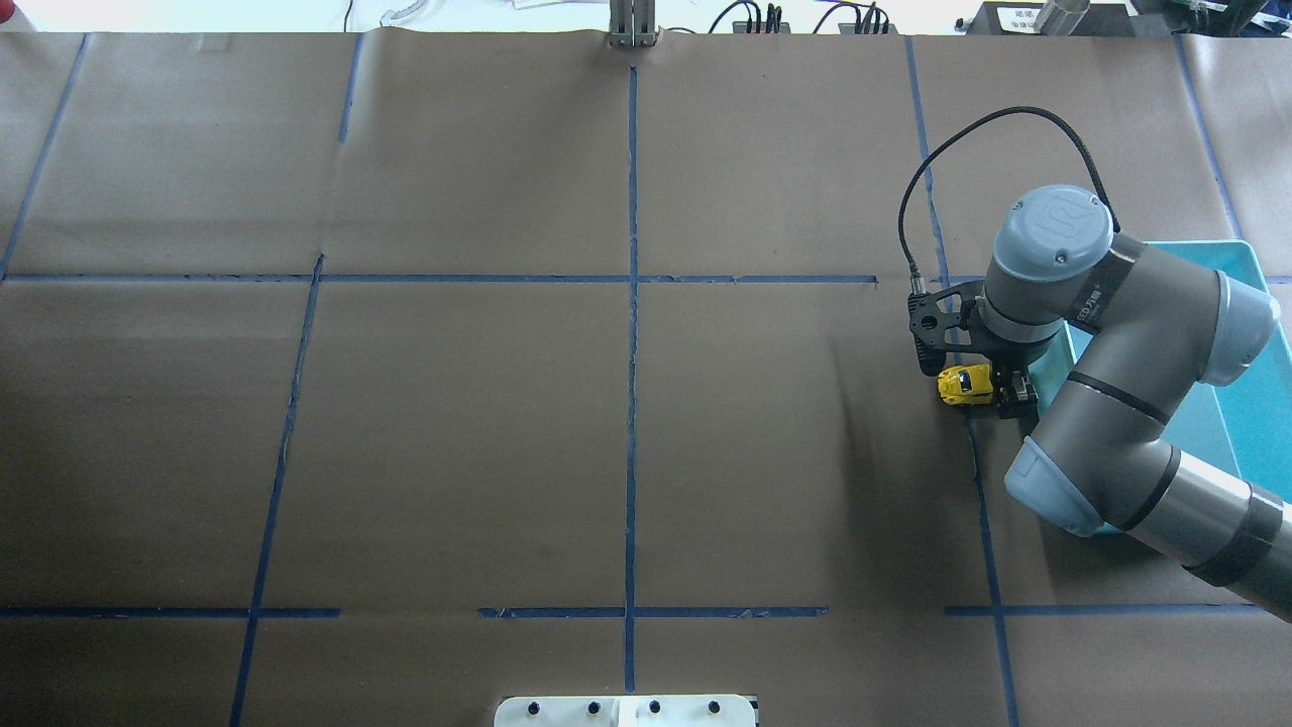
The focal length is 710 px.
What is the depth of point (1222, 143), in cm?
97.9
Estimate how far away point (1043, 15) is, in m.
1.089
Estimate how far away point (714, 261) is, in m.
0.905
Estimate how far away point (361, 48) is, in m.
1.023
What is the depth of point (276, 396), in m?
0.835
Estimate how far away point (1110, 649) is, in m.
0.750
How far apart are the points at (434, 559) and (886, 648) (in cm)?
49.3
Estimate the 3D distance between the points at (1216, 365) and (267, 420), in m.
0.913
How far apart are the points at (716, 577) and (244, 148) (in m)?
0.842
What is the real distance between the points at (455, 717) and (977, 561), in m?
0.580
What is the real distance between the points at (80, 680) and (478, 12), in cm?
107.2
